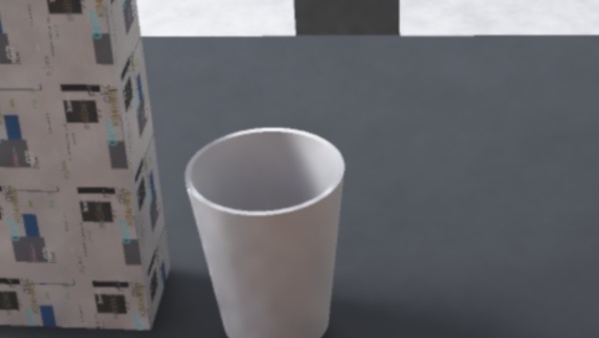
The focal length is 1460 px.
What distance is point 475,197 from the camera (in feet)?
3.098

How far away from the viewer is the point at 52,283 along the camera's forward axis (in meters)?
0.835

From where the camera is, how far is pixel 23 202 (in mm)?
805

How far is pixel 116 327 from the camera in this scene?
2.780ft

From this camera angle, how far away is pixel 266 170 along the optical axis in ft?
2.740

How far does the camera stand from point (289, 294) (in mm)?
794

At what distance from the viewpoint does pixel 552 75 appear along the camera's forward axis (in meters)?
1.070

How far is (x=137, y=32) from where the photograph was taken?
800 millimetres

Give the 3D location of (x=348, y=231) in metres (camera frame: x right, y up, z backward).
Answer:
(0.030, -0.039, -0.919)

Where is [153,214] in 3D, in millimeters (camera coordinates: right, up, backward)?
(-85, -26, -846)
